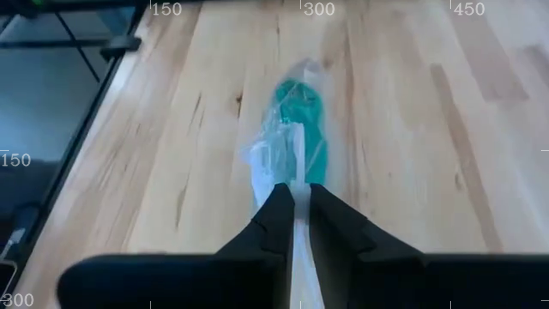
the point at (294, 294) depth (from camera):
21.9 centimetres
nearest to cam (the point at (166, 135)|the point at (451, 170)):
The point at (451, 170)
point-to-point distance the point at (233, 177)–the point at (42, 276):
19.1 centimetres
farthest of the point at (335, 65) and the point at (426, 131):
The point at (335, 65)
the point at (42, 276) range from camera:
24.8 centimetres
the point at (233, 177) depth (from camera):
27.8 centimetres
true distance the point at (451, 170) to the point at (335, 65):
17.5 centimetres
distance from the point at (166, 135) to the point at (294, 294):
21.3 centimetres
